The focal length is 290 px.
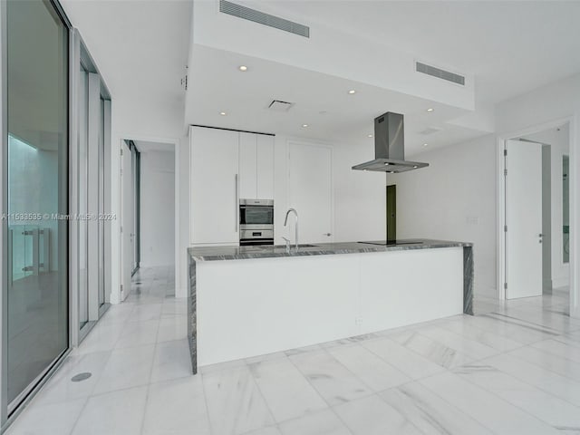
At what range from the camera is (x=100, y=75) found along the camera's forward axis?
351 centimetres

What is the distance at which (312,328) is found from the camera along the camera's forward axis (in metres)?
2.70

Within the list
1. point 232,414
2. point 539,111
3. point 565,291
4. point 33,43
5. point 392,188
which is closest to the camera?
point 232,414

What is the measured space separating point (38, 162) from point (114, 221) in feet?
7.43

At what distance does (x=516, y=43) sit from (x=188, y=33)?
10.4 feet

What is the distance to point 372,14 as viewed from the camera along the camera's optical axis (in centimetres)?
242

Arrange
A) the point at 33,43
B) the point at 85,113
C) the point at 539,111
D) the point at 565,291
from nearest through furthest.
the point at 33,43, the point at 85,113, the point at 539,111, the point at 565,291

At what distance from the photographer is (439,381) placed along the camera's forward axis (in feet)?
6.86

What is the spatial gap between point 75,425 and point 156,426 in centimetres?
47

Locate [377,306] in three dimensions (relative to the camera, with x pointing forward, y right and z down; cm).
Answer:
(304, 91, 93)

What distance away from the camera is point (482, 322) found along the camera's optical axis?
335 cm

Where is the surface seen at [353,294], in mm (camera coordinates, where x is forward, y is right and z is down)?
(2893, 632, 757)

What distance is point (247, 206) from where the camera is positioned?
163 inches

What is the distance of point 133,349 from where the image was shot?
267 centimetres

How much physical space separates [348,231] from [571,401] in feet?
10.7

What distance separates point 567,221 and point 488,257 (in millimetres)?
2367

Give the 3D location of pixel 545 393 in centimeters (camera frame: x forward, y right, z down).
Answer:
(194, 169, 117)

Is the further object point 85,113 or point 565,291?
point 565,291

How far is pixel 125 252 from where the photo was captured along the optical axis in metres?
4.42

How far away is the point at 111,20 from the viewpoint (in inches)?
102

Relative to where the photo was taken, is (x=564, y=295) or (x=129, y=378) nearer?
(x=129, y=378)

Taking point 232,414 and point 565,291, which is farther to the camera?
point 565,291

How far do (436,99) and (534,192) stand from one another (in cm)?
289
